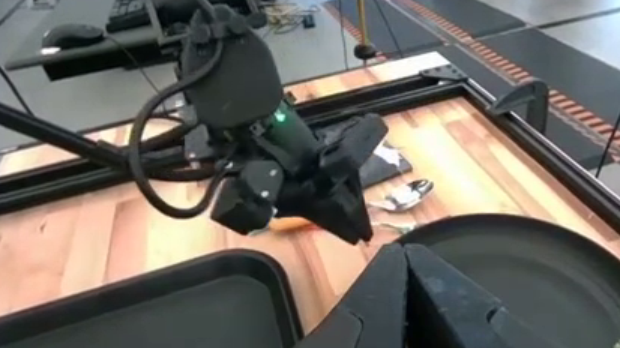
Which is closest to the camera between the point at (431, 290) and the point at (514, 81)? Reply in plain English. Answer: The point at (431, 290) is the nearer one.
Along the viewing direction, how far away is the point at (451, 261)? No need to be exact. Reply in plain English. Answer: Maybe 468 mm.
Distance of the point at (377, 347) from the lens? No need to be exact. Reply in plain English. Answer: It's about 61 mm away.
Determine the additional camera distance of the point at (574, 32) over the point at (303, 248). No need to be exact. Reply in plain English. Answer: That's about 2396 mm.
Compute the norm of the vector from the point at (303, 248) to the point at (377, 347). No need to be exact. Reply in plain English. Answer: The distance is about 481 mm.
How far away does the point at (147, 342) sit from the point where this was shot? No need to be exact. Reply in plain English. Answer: It's roughly 472 mm from the lens.
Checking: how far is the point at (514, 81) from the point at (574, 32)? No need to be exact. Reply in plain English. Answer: That's roughly 817 mm.
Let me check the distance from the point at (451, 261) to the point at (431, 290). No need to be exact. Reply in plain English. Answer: Just about 411 mm.
